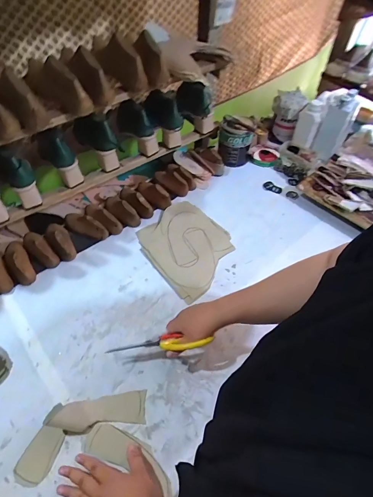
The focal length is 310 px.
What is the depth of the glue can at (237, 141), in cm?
98.4
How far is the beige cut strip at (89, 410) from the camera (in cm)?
56.9
